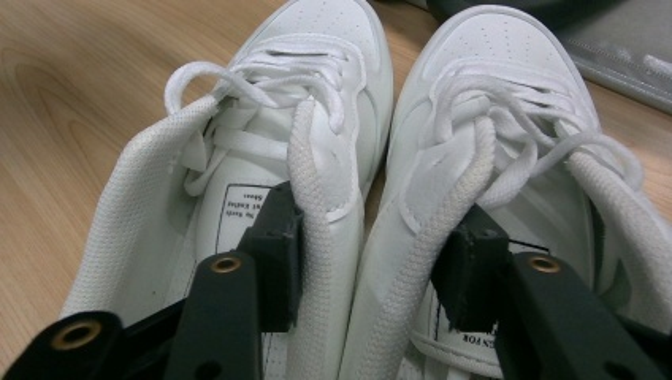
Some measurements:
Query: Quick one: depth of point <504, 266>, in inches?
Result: Around 2.8 in
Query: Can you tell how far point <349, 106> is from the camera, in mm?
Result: Around 134 mm
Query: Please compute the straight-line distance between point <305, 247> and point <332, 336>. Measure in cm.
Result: Around 2.4 cm
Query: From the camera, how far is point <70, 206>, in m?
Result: Around 0.201 m
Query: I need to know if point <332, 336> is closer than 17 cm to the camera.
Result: Yes
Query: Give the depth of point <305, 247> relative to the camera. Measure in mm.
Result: Around 88 mm
